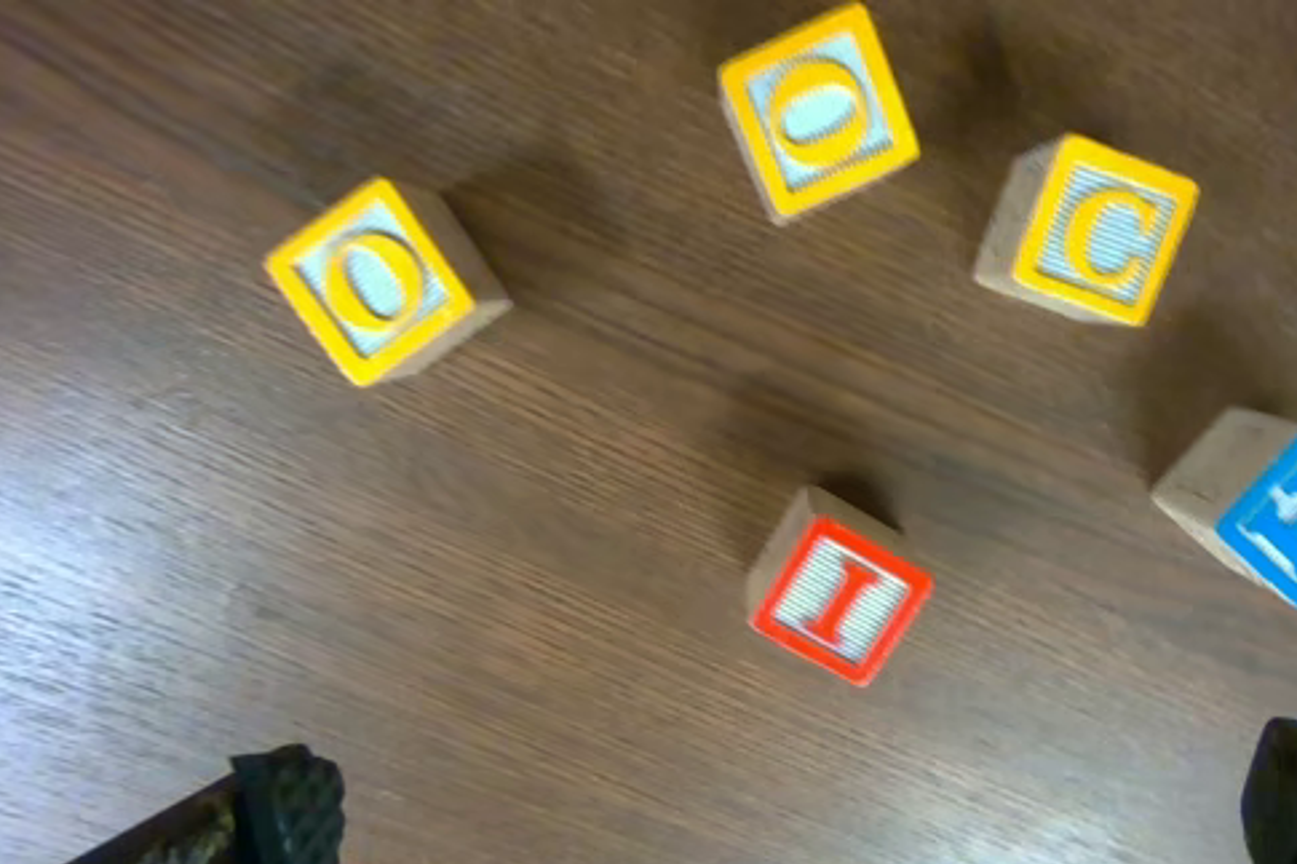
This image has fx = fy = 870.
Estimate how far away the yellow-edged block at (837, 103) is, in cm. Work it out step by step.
True size: about 3.1 cm
Edge pixels: (741, 145), (891, 80)
Apparent size = sqrt((891 - 741)^2 + (145 - 80)^2) = 163 px
Distance from the camera = focal length * true size / apparent size = 870 * 3.1 / 163 = 16.5 cm
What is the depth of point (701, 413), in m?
0.21
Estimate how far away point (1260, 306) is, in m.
0.21
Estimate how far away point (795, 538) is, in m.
0.19
